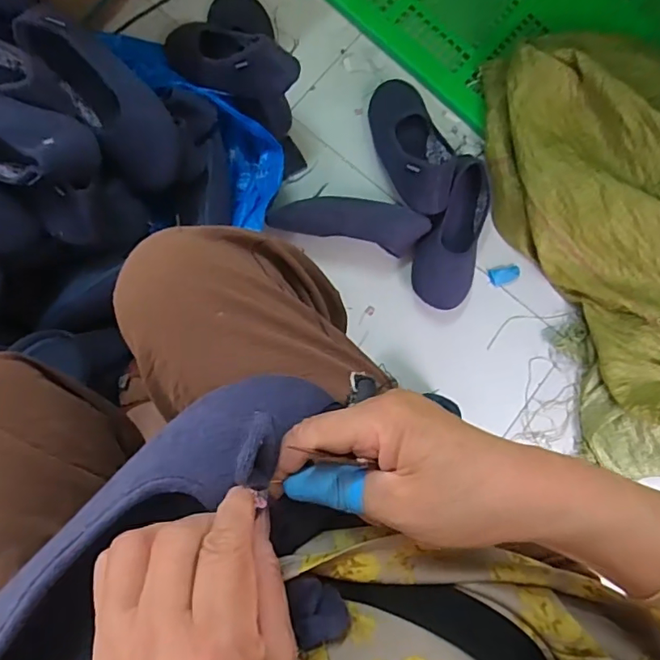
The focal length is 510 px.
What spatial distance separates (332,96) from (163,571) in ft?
2.758

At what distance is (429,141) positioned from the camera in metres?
0.846

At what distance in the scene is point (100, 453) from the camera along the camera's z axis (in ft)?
1.192

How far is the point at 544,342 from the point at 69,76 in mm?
803

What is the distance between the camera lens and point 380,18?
89.1 cm

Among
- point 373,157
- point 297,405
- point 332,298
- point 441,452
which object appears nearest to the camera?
point 441,452

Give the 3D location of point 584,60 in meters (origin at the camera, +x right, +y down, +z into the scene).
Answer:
(0.375, -0.397, 0.756)

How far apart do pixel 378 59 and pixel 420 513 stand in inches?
33.67

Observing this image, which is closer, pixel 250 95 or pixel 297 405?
pixel 297 405

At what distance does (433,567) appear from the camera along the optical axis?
0.285 metres

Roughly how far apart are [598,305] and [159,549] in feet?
2.653

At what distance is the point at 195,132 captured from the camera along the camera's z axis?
72.2cm

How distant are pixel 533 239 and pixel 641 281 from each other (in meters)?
0.175

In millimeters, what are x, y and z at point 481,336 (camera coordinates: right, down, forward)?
(251, 11, 848)

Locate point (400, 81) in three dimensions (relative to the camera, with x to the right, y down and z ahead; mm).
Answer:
(117, -412, 849)

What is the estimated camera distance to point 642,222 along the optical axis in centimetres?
75.3

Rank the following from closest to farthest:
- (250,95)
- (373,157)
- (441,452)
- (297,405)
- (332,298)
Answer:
1. (441,452)
2. (297,405)
3. (332,298)
4. (250,95)
5. (373,157)

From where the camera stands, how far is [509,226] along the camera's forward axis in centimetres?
84.9

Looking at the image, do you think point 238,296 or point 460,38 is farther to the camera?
point 460,38

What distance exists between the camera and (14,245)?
0.614 m

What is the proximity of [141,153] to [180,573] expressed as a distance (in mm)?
579

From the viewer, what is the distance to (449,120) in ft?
2.921

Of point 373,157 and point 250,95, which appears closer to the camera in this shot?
point 250,95
